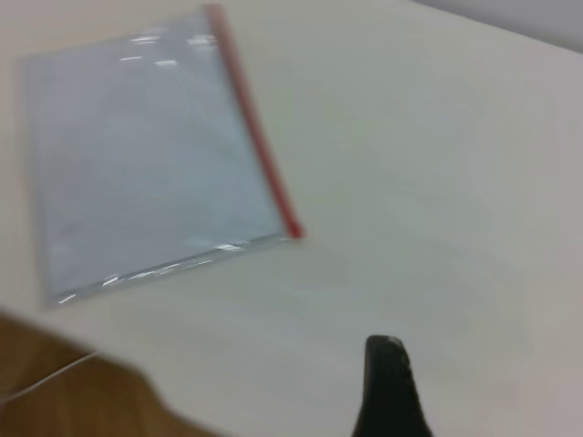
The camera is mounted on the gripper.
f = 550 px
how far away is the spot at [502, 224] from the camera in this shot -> 56.1cm from the camera.
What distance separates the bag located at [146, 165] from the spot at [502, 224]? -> ~36.7cm
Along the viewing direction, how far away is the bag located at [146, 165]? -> Depth: 57.3cm.
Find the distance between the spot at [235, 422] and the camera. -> I'd say 44.6cm.
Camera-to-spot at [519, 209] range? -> Depth: 57.2cm.
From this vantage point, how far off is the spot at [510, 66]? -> Somewhere near 68.6cm.
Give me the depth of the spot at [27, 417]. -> Close to 43.7cm.
